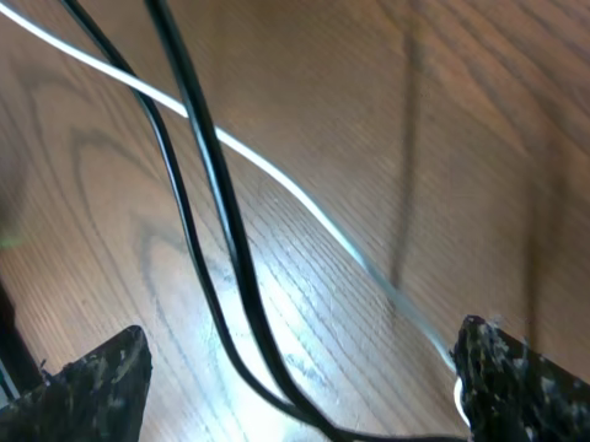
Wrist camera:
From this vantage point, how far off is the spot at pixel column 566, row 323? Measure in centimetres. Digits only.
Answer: 21.2
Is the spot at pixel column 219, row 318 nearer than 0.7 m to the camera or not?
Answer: yes
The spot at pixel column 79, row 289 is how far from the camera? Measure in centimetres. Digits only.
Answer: 33.4
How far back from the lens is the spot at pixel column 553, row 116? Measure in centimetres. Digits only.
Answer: 22.0
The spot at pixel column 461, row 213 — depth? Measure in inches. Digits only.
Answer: 9.2
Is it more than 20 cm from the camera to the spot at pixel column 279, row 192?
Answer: yes
